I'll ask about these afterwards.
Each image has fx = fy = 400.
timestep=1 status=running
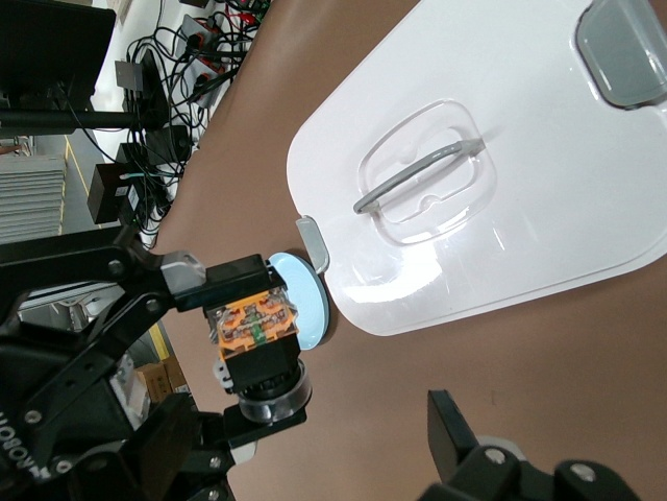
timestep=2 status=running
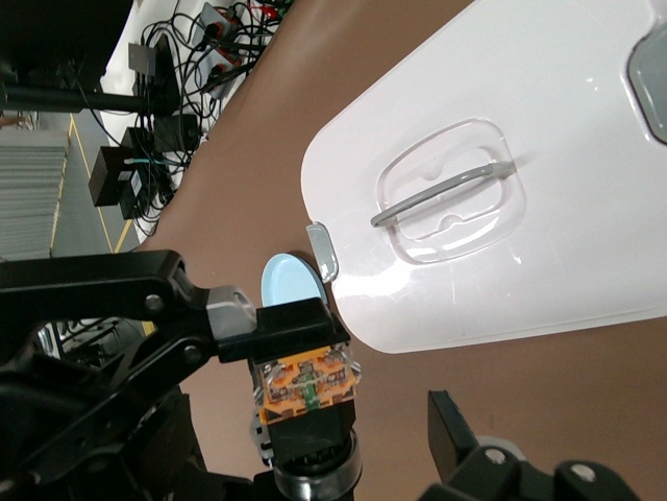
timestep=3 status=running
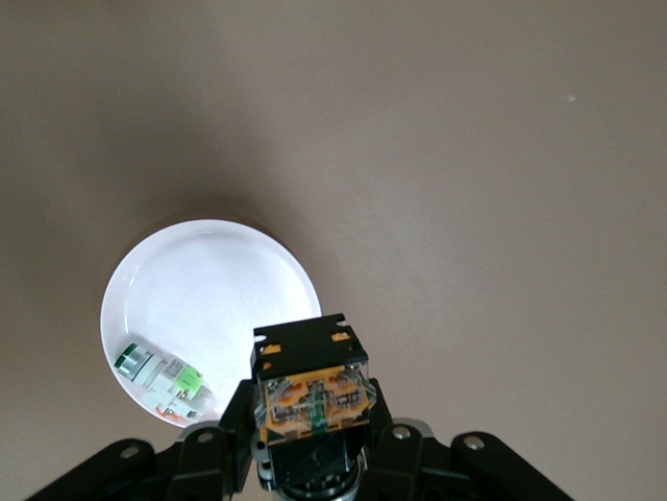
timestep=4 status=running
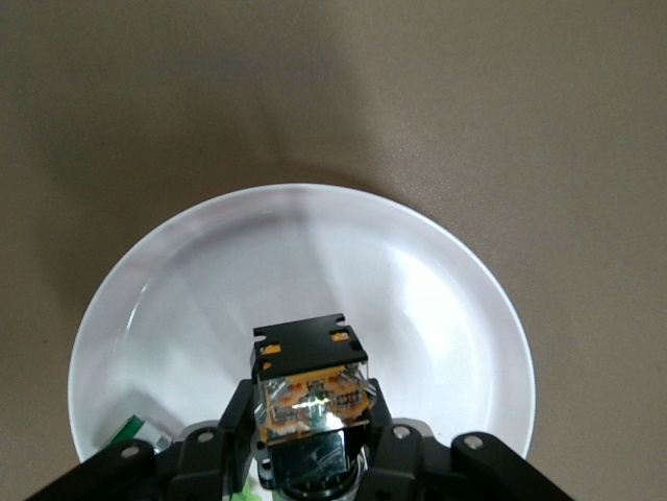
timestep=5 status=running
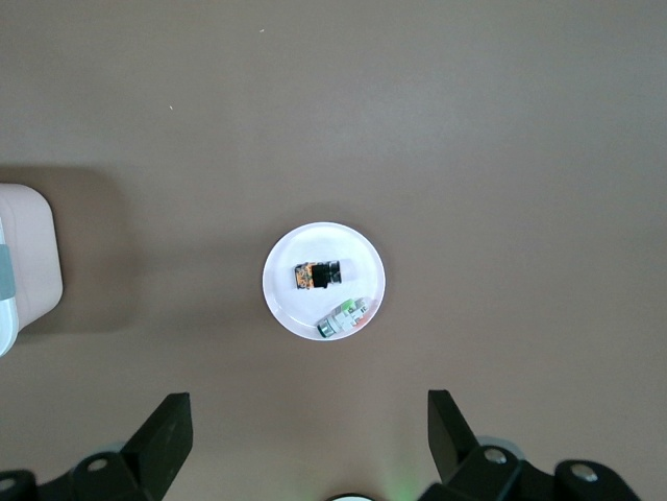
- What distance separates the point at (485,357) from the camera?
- 653 millimetres, roughly.
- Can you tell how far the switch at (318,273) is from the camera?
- 592 millimetres from the camera.
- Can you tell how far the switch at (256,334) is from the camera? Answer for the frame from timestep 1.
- 196 millimetres.
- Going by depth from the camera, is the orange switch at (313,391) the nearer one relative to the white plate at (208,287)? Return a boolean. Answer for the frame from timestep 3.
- True
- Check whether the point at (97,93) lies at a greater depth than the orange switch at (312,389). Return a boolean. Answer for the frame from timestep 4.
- True
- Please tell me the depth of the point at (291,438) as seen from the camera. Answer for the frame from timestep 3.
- I'd say 124 millimetres.
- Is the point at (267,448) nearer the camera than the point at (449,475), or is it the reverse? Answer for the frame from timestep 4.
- the point at (449,475)
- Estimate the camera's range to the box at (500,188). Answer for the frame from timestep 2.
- The depth is 292 millimetres.
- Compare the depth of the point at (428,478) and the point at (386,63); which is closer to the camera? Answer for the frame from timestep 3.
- Closer: the point at (428,478)
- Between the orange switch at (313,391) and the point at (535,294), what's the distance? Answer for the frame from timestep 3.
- The distance is about 309 millimetres.
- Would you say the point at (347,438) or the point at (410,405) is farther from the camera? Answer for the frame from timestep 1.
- The point at (347,438) is farther.
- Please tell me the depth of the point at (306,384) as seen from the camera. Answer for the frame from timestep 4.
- The camera is 124 millimetres from the point at (306,384).
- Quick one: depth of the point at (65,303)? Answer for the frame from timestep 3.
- About 347 millimetres.
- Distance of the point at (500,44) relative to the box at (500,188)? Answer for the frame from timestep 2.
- 98 millimetres or so.
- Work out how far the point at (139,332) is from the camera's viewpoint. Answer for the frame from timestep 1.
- Approximately 185 millimetres.
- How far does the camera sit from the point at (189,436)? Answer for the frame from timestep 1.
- Looks like 148 millimetres.
